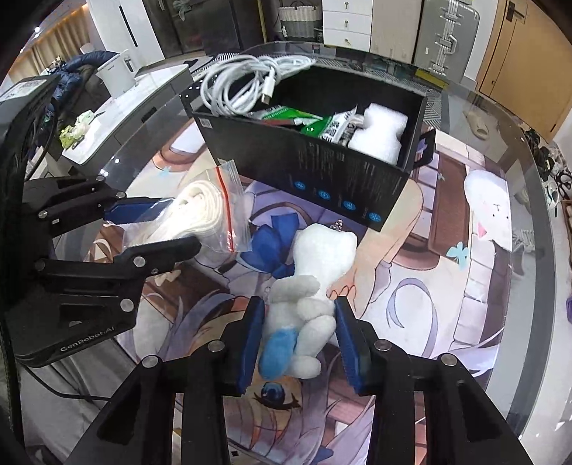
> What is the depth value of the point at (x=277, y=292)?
roughly 11.5 centimeters
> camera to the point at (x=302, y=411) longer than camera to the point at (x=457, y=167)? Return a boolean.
false
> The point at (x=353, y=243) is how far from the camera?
roughly 13.3 centimeters
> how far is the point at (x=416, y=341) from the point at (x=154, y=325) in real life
roughly 21.3 centimeters
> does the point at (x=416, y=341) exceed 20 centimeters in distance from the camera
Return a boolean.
false
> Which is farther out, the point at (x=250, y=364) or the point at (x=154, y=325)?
the point at (x=154, y=325)
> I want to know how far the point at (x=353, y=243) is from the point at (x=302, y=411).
roughly 12.2 centimeters
